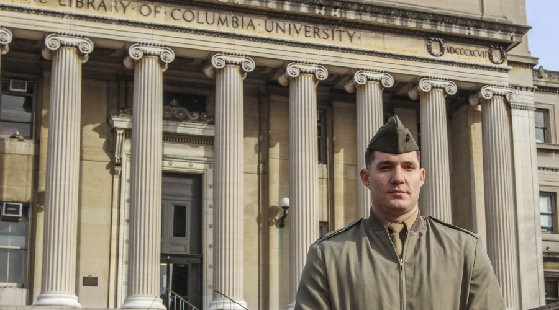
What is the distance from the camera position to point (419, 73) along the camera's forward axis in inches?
1074

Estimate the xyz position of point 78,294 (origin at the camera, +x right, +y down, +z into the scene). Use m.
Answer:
(-5.62, 3.92, 24.69)

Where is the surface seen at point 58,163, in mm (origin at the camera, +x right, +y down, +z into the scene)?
(-5714, 216, 22781)

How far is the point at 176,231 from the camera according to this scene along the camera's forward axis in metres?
26.9

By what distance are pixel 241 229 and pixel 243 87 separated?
5490mm

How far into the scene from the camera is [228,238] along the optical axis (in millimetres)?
23938

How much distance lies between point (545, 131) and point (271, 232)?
11969mm

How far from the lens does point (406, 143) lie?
4082mm

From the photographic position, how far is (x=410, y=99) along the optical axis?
29984 mm

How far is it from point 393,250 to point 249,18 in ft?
72.9

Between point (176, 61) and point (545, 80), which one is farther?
point (545, 80)

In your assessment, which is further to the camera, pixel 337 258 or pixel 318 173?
pixel 318 173

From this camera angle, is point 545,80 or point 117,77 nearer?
point 117,77

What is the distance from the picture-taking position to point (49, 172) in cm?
2280

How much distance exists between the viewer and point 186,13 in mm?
25078

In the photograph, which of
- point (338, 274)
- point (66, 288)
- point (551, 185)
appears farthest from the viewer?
point (551, 185)

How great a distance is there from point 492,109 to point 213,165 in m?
8.92

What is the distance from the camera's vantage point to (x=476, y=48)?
2822 centimetres

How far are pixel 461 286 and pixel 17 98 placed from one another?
926 inches

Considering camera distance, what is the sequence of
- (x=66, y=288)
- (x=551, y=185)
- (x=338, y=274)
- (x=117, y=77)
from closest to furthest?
1. (x=338, y=274)
2. (x=66, y=288)
3. (x=117, y=77)
4. (x=551, y=185)

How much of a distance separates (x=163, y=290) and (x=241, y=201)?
12.9 ft

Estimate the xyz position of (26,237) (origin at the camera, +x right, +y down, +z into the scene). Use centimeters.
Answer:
(-708, 232, 2470)

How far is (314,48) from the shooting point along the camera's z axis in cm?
2619
